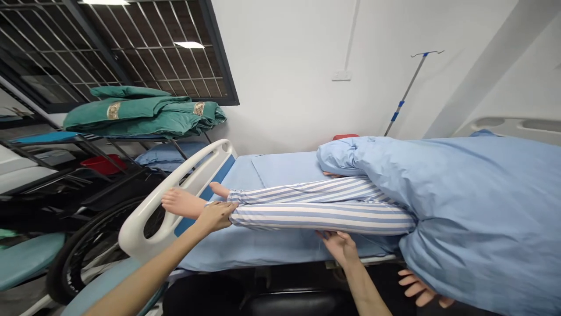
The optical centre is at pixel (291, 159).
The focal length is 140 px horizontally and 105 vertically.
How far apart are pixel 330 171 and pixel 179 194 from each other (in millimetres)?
755

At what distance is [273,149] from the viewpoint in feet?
4.76

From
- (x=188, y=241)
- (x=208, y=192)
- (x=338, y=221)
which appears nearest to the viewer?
(x=188, y=241)

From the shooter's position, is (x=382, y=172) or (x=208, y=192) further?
(x=208, y=192)

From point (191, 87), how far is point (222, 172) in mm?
1237

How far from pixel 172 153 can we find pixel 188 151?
17.7cm

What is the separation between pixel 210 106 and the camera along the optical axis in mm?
1101

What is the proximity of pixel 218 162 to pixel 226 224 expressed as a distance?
0.58 meters

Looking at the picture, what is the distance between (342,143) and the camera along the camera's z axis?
32.09 inches

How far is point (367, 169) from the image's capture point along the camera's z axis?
1.971ft

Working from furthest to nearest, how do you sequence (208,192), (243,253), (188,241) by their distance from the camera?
(208,192), (243,253), (188,241)

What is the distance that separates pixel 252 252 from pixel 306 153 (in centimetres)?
90.0

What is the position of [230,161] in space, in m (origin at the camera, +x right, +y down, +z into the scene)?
(-0.460, 0.025, 1.035)

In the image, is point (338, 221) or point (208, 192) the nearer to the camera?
point (338, 221)

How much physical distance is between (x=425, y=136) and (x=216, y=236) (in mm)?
2006

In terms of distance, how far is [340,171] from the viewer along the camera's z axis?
80.4 centimetres

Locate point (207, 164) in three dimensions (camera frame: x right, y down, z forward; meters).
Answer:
(-0.465, 0.046, 0.756)

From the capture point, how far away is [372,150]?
2.011 feet

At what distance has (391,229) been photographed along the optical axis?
1.436 ft

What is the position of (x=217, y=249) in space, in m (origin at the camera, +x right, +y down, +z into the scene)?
(-0.274, 0.445, 0.506)

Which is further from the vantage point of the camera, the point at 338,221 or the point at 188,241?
the point at 338,221

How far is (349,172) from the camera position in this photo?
2.562ft

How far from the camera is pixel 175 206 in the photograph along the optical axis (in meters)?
0.36
